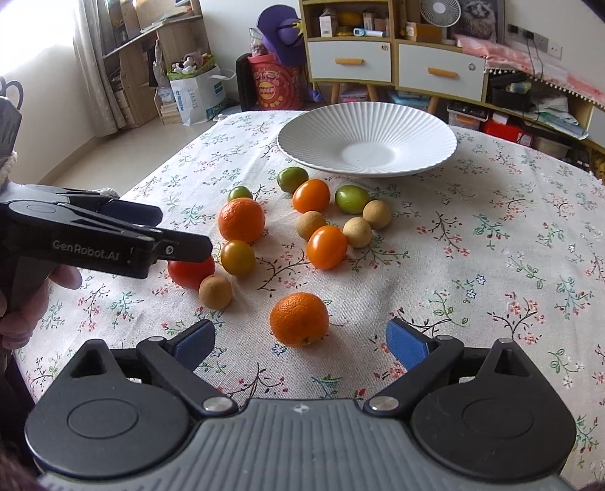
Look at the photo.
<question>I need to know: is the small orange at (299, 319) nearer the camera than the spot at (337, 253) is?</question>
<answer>yes</answer>
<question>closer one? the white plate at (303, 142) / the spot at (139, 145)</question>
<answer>white plate at (303, 142)</answer>
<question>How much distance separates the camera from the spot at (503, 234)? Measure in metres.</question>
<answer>0.216</answer>
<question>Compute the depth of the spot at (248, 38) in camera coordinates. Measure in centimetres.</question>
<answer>122.9</answer>
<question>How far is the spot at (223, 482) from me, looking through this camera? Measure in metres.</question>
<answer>0.032</answer>
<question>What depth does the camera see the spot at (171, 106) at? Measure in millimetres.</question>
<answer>1476</answer>
